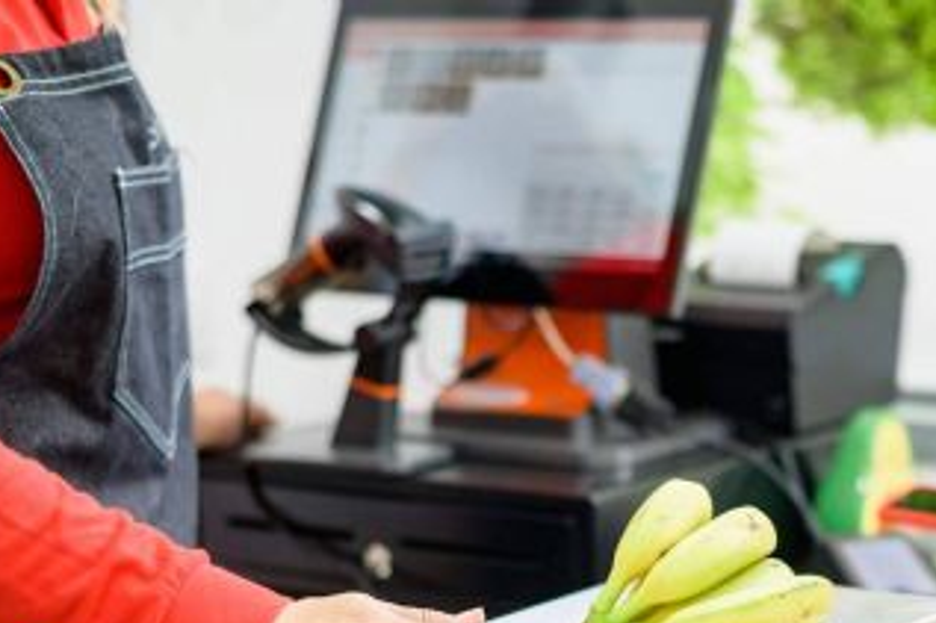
need width of the receipt printer at (786, 341)
Report lengths in m. Use a full sentence.
Answer:
The receipt printer at (786, 341) is roughly 0.14 metres across.
Next: the yellow banana at (733, 621) or the receipt printer at (786, 341), which is closer to the camera? Use a full sentence.
Answer:
Of the yellow banana at (733, 621) and the receipt printer at (786, 341), nearest the camera position is the yellow banana.
How long would the receipt printer at (786, 341) be if I held it up to a ruler in m? Use a full sentence.
Answer:
Tip to tip, the receipt printer at (786, 341) measures about 0.20 metres.
